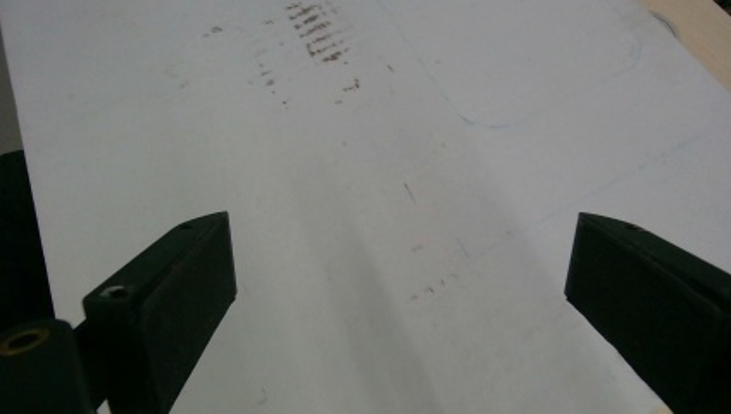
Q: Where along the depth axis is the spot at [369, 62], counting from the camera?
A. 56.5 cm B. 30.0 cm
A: B
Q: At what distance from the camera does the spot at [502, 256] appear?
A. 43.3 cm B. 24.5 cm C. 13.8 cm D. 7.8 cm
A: B
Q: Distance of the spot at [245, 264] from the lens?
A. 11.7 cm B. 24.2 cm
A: B
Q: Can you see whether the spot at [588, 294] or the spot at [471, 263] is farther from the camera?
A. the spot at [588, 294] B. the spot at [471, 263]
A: B
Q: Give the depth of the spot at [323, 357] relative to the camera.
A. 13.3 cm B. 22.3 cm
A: B
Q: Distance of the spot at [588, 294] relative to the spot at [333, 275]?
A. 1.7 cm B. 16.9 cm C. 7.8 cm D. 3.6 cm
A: B
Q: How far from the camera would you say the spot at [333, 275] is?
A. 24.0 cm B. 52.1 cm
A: A
